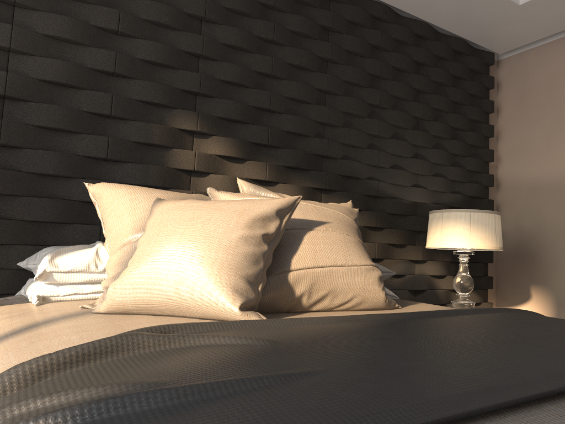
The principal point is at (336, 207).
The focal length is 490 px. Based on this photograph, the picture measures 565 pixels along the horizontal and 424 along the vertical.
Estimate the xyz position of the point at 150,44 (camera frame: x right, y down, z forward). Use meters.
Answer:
(-0.89, -0.78, 2.32)

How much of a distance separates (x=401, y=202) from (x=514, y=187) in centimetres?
118

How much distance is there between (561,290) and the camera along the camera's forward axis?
3460 mm

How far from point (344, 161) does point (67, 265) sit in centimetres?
170

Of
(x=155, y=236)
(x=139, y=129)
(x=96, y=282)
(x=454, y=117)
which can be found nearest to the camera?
(x=155, y=236)

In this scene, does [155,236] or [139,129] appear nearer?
[155,236]

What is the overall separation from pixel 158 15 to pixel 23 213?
1.10 m

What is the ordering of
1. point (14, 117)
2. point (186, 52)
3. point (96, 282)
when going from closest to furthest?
1. point (96, 282)
2. point (14, 117)
3. point (186, 52)

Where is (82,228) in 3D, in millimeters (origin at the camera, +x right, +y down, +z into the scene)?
(-1101, 94, 2109)

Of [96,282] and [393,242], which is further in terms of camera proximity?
[393,242]

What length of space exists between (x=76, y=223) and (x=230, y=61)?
1.13 m

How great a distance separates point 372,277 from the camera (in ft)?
5.41

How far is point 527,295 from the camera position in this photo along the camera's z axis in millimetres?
3675

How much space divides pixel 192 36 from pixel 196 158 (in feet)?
2.04

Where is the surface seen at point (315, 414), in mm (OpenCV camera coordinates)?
(-25, 250, 585)

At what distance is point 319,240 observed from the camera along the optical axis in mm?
1620

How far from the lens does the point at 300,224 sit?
64.8 inches

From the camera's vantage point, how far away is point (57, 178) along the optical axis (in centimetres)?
209

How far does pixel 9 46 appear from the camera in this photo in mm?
1982

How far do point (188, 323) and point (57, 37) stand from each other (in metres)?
1.71

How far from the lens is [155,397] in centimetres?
61

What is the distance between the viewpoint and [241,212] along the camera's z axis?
1.43m

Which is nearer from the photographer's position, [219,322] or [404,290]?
[219,322]
